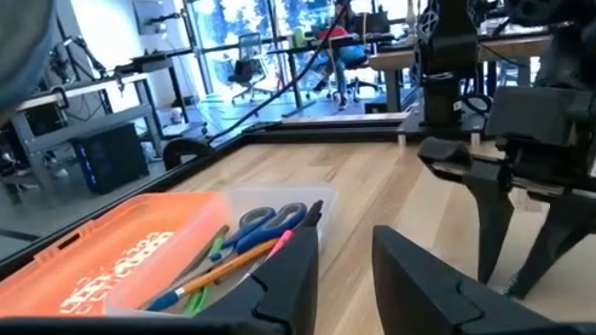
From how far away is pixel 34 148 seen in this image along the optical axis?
10.517 ft

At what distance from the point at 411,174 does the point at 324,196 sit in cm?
14.7

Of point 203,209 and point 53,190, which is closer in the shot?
point 203,209

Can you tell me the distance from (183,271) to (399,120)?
17.68 inches

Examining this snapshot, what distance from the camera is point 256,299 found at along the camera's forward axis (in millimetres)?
65

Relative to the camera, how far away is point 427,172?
49.7 centimetres

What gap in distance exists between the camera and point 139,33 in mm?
3656

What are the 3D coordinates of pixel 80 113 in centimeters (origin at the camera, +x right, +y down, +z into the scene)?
(-194.4, -48.5, 356.1)

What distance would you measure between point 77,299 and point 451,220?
1.172ft

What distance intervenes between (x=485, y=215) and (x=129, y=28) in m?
4.221

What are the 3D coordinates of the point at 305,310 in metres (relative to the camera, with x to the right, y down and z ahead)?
(0.001, 0.026, 0.071)

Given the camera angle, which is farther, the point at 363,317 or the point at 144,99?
the point at 144,99

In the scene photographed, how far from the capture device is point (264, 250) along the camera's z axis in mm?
354

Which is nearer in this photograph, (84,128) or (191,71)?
(84,128)

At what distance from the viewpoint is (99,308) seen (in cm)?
33.2

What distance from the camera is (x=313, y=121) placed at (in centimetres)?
77.4

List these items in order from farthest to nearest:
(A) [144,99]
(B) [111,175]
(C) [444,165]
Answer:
1. (A) [144,99]
2. (B) [111,175]
3. (C) [444,165]

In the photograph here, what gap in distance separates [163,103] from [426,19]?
3.901m

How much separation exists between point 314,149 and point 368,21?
3083 millimetres

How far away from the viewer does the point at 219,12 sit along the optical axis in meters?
4.336

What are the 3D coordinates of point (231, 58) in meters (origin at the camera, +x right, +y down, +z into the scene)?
(-0.738, -1.210, 4.421)

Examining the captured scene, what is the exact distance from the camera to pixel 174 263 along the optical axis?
0.346 meters

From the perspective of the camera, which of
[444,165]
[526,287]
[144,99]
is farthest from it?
[144,99]
